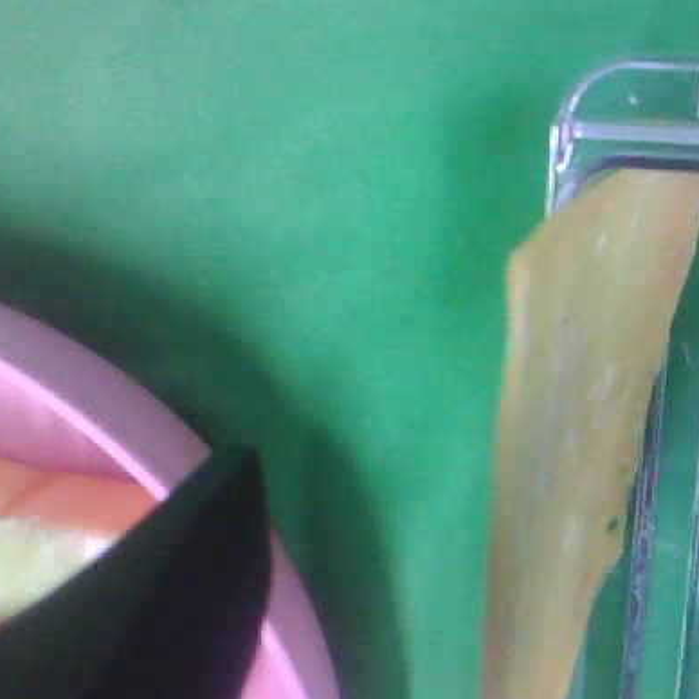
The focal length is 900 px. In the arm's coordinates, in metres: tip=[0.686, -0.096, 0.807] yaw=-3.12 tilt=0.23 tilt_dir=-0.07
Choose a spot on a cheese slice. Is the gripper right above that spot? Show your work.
Cheese slice: at (629, 213)
Spot straight below the gripper: (539, 322)
Error right in the picture ≈ 0.017 m
Error up in the picture ≈ 0.034 m
Picture right, in the arm's axes = (cos(yaw), sin(yaw)) = (cos(-3.12), sin(-3.12)) = (-1.000, -0.022)
Picture up, in the arm's axes = (-sin(yaw), cos(yaw)) = (0.022, -1.000)
Move = error right · picture right + error up · picture up = 0.017 · (-1.000, -0.022) + 0.034 · (0.022, -1.000) = (-0.016, -0.034) m
Target = tip + move = (0.686, -0.096) + (-0.016, -0.034) = (0.670, -0.130) m
Distance to move = √((-0.016)² + (-0.034)²) = 0.038 m
Lined up (within 0.02 m)? 0.038 ≥ 0.02, so no
